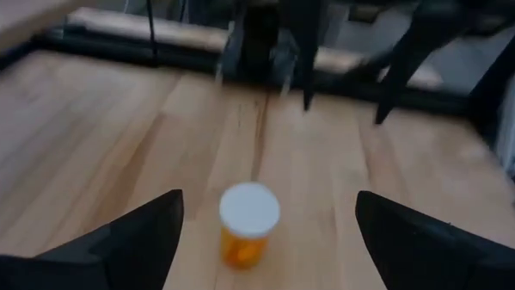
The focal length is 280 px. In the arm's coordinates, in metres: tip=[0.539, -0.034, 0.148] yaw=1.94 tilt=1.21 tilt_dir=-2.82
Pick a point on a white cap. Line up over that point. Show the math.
White cap: pixel (249, 203)
Spot straight below the gripper: below the picture
Error right in the picture ≈ -0.002 m
Error up in the picture ≈ 0.063 m
Picture right, in the arm's axes = (cos(yaw), sin(yaw)) = (cos(1.94), sin(1.94)) = (-0.361, 0.933)
Picture up, in the arm's axes = (-sin(yaw), cos(yaw)) = (-0.933, -0.361)
Move = error right * picture right + error up * picture up = -0.002 * (-0.361, 0.933) + 0.063 * (-0.933, -0.361) = (-0.058, -0.025) m
Goal = tip + move = (0.539, -0.034) + (-0.058, -0.025) = (0.481, -0.059) m
Distance to move = sqrt((-0.058)^2 + (-0.025)^2) = 0.063 m
Already lined up (within 0.02 m)? 0.063 >= 0.02, so no
